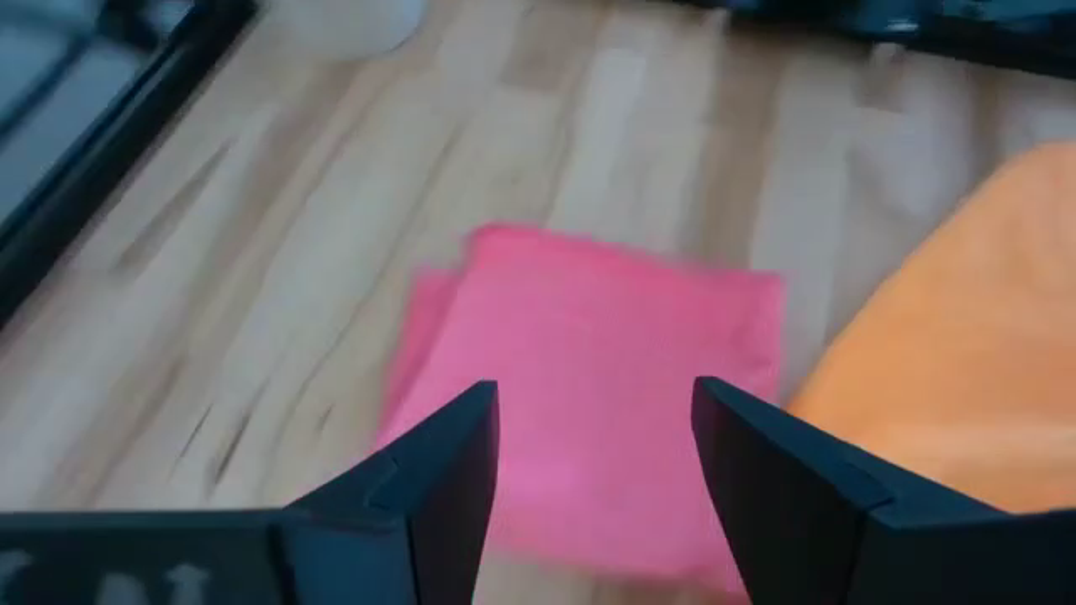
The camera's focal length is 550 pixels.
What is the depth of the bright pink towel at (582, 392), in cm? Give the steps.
Actual span ~ 15.3 cm
Endpoints: (551, 558), (611, 246)
Span in the image = sqrt((611 - 551)**2 + (558 - 246)**2) = 318 px
Depth = focal length * actual span / span in the image = 550 * 15.3 / 318 = 26.5 cm
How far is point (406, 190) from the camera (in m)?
0.309
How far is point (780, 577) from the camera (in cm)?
7.4
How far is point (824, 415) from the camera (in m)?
0.234
